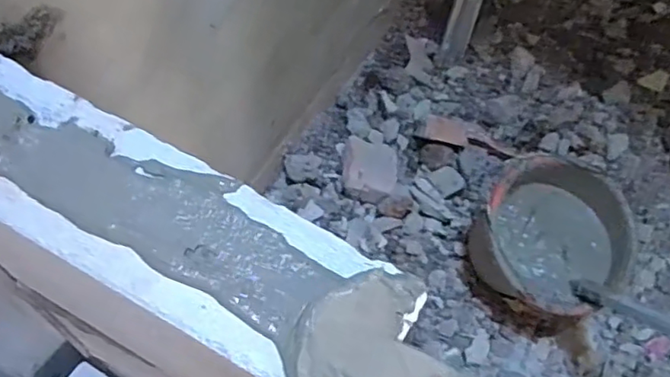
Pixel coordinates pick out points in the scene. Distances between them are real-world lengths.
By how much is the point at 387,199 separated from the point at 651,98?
0.666m

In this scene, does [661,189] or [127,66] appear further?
[661,189]

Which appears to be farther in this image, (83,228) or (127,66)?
(127,66)

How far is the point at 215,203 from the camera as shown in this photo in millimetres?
270

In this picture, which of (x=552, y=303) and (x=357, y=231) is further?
(x=357, y=231)

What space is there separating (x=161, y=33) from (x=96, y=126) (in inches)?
11.24

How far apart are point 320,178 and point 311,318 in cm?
87.9

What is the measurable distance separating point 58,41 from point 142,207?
0.234 metres

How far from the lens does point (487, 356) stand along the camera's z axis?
0.986 m

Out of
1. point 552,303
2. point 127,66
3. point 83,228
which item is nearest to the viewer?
point 83,228

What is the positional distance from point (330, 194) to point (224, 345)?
85.5cm

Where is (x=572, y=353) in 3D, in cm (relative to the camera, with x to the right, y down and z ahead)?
(39.4, 27.6, 100.7)

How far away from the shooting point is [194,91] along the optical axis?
0.665 m

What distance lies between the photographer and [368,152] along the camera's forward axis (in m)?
1.080

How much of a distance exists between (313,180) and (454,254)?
0.289 meters

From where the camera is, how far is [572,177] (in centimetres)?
97.6

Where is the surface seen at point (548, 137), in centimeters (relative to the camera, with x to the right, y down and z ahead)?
(42.1, -10.0, 122.1)

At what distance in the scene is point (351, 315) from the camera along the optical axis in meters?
0.246

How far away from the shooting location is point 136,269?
25.2 cm

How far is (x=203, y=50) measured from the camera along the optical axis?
2.100 ft

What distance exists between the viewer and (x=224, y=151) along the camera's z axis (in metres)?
0.831

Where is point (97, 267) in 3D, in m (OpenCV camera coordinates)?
(-0.107, 0.035, 0.253)

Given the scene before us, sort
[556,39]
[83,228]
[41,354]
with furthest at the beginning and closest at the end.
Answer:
[556,39] → [41,354] → [83,228]
